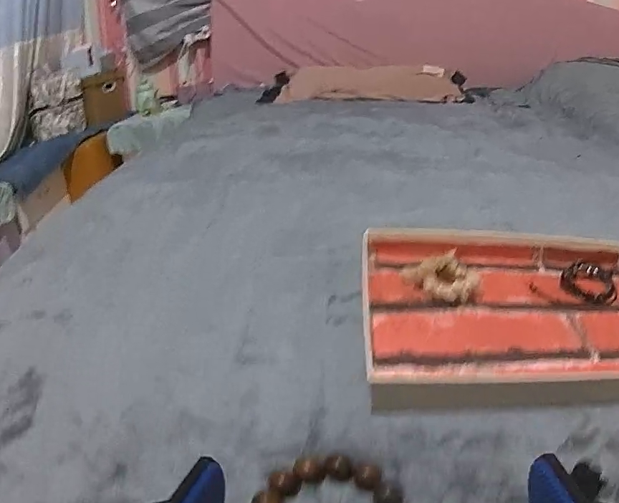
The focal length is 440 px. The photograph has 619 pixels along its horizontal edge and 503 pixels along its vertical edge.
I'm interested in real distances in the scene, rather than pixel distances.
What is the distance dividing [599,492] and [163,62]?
229.0 cm

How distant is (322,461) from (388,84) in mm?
1612

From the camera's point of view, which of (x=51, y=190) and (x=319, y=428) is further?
(x=51, y=190)

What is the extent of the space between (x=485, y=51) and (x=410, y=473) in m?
1.886

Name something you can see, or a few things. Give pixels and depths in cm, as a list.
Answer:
- bedspread [201, 266]: 51.8 cm

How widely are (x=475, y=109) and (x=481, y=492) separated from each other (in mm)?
1377

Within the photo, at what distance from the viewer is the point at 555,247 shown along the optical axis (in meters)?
0.472

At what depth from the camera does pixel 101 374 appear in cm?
36.0

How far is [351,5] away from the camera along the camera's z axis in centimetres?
171.4

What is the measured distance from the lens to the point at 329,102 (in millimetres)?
1454

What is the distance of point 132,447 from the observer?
0.286 meters

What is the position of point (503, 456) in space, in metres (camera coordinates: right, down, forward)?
(0.128, 0.134, 0.250)

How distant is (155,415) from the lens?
313mm

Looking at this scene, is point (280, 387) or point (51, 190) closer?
point (280, 387)

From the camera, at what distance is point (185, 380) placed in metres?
0.347

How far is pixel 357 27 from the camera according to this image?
5.712ft

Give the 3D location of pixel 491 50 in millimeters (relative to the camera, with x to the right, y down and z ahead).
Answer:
(737, -912, 1671)

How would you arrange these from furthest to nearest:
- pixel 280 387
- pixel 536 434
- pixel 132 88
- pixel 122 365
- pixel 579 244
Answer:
1. pixel 132 88
2. pixel 579 244
3. pixel 122 365
4. pixel 280 387
5. pixel 536 434
